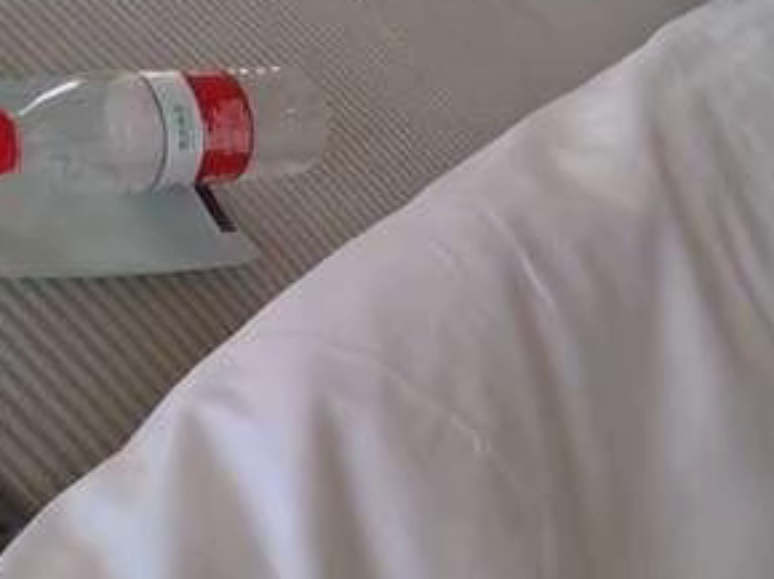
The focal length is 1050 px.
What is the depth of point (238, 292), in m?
0.584
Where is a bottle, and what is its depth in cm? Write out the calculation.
Location: (132, 132)
Endpoints: (137, 72), (146, 191)
Size in pixels = √((146 - 137)² + (191 - 72)²) = 119 px
True size ≈ 6.2 cm
Distance from the camera = focal length × true size / size in pixels = 1050 × 6.2 / 119 = 54.7 cm
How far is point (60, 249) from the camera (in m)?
0.525
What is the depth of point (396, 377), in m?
0.330
